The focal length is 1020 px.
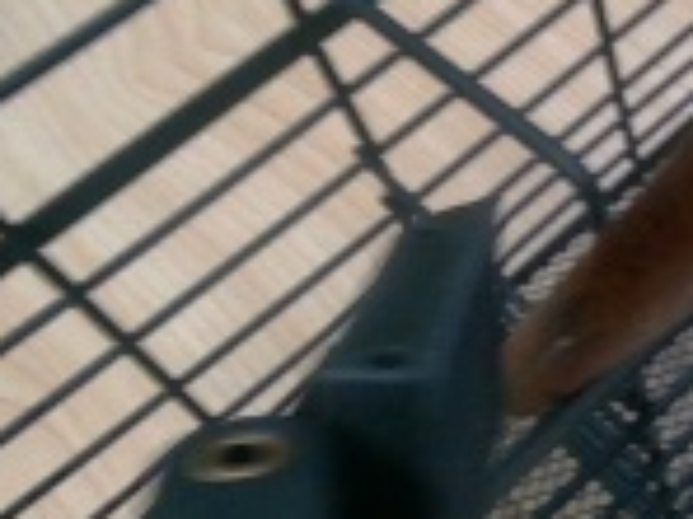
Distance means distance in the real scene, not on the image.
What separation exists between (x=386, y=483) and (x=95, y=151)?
1.043 ft

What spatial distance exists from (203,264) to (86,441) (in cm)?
6.1

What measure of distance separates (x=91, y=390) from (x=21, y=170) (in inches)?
4.00

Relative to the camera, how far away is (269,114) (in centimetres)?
35.8

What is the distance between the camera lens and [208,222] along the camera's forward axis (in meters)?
0.34

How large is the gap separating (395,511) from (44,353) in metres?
0.27

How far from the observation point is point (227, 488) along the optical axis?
70 millimetres

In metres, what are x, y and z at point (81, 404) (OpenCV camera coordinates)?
(-0.072, 0.041, 0.318)

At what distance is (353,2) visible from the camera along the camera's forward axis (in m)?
0.14

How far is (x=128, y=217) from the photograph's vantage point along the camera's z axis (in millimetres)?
355

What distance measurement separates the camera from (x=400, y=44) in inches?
5.18

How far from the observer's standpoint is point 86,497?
0.30 m

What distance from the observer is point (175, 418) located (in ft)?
0.99

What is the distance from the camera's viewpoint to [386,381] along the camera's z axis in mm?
75

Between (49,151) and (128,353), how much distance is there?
212 millimetres

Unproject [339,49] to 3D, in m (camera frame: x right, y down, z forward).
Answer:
(-0.001, -0.074, 0.365)

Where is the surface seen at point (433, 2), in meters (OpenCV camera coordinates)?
(0.031, -0.092, 0.364)
